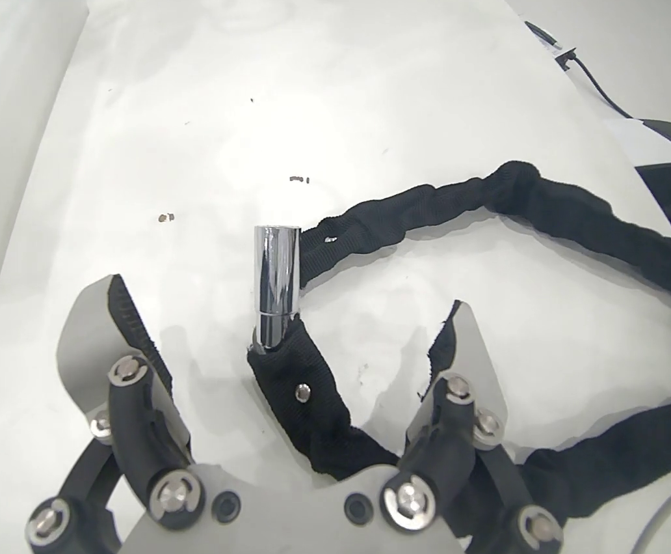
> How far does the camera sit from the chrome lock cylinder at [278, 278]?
4.6 inches.
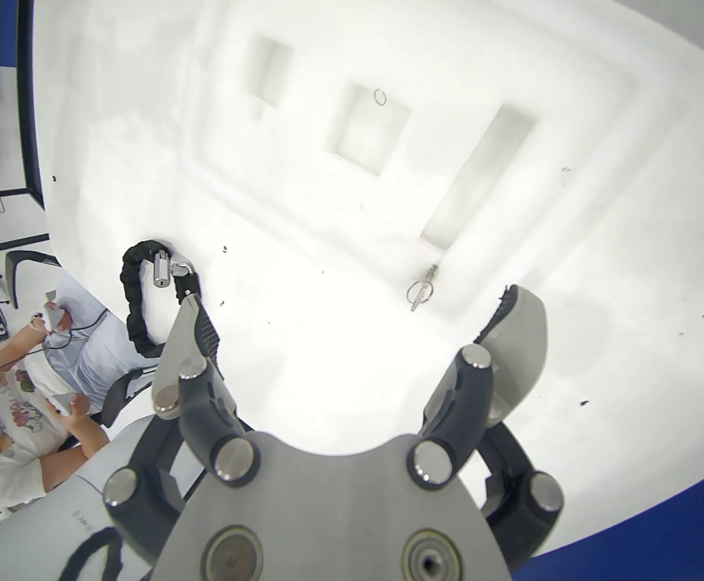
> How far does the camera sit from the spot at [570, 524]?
10.1 inches.
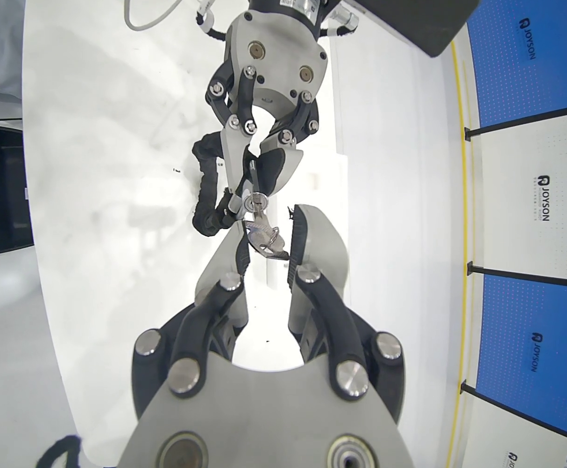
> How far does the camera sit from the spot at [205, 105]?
15.7 inches.
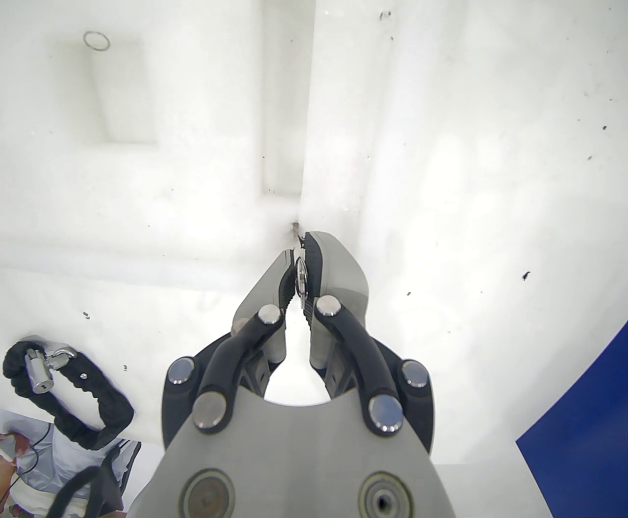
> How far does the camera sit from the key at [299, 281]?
4.6 inches.
